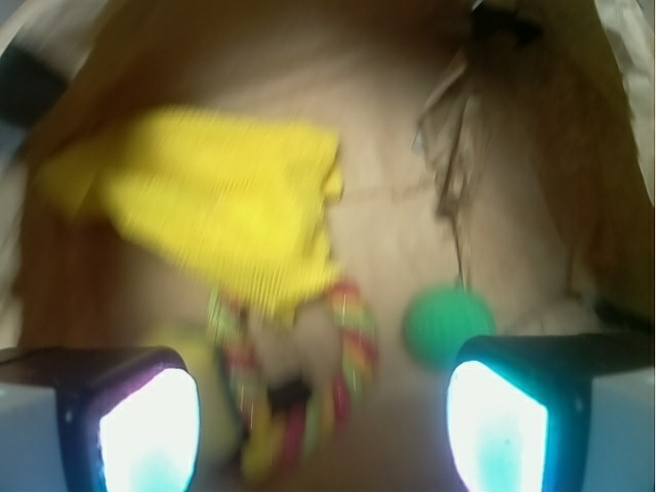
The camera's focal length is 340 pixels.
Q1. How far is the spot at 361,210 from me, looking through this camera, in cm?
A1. 16.8 cm

